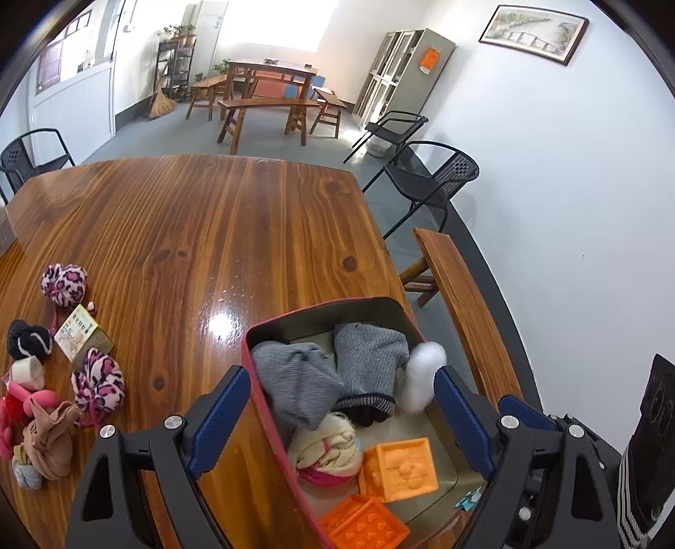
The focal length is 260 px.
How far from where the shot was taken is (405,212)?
2.047 meters

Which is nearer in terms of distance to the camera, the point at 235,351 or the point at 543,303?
the point at 235,351

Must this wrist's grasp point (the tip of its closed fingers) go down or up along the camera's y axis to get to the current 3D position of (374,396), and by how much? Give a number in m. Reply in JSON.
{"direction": "down", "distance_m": 0.055}

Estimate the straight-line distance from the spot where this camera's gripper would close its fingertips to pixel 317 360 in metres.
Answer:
0.057

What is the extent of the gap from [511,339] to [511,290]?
0.300 meters

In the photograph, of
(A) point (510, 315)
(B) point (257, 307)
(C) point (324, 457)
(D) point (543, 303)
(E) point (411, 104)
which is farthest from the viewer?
(E) point (411, 104)

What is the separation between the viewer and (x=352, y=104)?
3.551 m

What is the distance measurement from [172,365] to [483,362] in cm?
87.3

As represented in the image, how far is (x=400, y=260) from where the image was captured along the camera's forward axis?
64.82 inches

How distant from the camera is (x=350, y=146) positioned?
262.6cm

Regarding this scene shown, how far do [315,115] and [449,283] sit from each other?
3.120 metres

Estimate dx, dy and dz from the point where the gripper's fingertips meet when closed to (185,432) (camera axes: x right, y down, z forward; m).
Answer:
(-0.052, 0.010, -0.065)

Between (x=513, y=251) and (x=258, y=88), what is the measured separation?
13.248 ft

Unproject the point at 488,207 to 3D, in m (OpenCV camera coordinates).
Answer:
(1.044, -0.633, 1.555)

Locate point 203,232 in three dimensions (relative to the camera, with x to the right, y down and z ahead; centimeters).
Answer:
(-20.1, -9.2, 33.0)

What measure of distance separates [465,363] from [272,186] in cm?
133.3

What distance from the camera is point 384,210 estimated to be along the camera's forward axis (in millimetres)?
1959

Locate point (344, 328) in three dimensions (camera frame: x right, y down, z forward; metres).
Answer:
(0.003, 0.034, 0.274)

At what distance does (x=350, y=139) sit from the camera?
276.7 cm

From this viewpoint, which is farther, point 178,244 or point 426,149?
point 426,149

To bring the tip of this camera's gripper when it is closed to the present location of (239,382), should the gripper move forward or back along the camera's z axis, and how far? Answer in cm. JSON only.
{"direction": "back", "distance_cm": 2.9}

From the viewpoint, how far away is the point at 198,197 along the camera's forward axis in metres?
0.371

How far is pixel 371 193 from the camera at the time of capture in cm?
206.6

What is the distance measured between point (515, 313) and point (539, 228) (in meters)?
0.534

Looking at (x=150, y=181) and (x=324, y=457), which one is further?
(x=150, y=181)

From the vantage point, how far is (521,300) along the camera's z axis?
1.271m

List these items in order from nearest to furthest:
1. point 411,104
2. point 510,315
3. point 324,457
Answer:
point 324,457 < point 510,315 < point 411,104
